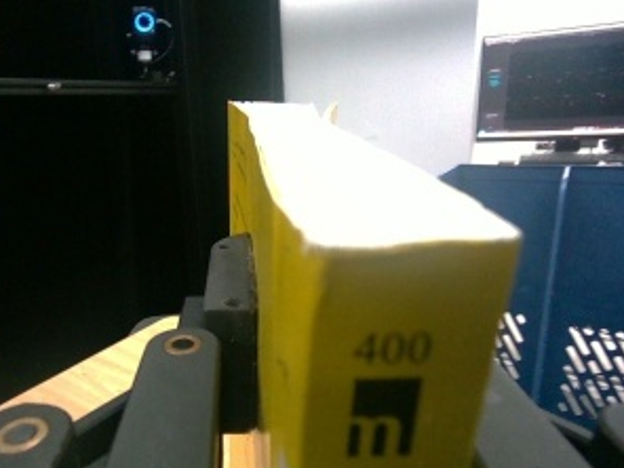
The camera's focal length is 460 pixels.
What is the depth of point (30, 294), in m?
1.367
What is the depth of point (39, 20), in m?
1.261
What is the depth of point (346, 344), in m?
0.045
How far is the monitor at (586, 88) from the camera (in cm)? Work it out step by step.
True size ≈ 35.0 cm
Endpoints: (580, 28), (592, 137)
Size in pixels = √((592 - 580)² + (137 - 28)²) = 110 px
Depth = focal length · true size / size in pixels = 460 · 35.0 / 110 = 146.4 cm
